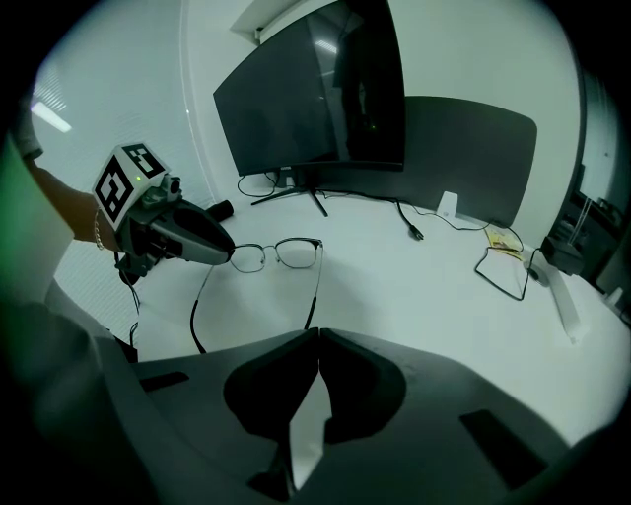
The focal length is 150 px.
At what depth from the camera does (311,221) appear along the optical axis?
1.133ft

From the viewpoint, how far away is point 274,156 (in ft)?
1.314

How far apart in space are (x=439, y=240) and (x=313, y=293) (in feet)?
0.807

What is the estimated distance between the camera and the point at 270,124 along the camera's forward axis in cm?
33.2

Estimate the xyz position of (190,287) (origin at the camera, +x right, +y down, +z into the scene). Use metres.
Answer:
(-0.235, 0.061, 0.226)

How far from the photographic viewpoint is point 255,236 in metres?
0.331

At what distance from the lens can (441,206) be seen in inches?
11.21

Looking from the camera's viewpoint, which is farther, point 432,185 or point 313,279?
point 432,185

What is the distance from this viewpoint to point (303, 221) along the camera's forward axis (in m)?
0.351

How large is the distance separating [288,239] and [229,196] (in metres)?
0.720

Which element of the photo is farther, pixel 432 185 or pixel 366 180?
pixel 366 180

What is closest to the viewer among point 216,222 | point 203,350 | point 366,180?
point 203,350

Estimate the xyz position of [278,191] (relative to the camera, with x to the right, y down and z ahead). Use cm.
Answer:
(-16.9, -27.2, 60.7)

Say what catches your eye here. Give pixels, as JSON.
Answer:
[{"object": "glasses", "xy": [281, 253]}]

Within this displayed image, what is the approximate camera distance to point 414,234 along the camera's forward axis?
0.782 ft

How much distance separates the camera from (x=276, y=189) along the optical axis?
63.0 centimetres

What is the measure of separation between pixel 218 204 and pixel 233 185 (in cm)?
41.9

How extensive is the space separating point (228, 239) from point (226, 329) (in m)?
0.126
